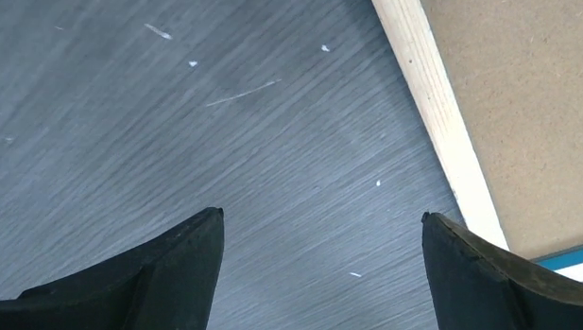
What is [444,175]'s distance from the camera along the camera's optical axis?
19.4 centimetres

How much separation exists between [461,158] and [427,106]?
3.2 cm

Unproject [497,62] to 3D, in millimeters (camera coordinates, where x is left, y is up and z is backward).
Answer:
(-83, 41, -158)

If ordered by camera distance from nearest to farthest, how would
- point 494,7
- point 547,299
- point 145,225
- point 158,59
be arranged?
1. point 547,299
2. point 494,7
3. point 158,59
4. point 145,225

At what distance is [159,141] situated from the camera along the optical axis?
0.200 meters

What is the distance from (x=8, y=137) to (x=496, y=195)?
0.241 m

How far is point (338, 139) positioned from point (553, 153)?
0.100 m

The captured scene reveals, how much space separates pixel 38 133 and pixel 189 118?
7.5 cm

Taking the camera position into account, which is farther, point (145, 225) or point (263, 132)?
point (145, 225)

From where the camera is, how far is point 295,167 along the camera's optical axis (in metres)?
0.201

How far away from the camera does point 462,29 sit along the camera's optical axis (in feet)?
0.500

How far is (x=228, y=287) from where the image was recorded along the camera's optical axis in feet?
0.852

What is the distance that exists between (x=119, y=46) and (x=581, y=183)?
0.219m

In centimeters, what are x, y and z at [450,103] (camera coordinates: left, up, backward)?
(-6.6, 2.5, -16.3)

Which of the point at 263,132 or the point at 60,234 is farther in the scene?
the point at 60,234

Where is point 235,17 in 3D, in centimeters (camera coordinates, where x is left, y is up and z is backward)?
(2.1, 5.7, -16.1)

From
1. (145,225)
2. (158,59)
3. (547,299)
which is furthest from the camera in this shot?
(145,225)

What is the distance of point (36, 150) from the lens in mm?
211

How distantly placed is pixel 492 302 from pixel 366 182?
122 millimetres

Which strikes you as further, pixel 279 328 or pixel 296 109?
pixel 279 328

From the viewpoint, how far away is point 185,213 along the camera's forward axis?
225 mm

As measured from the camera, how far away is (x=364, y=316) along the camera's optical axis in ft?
0.866

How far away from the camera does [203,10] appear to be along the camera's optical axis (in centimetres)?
16.2
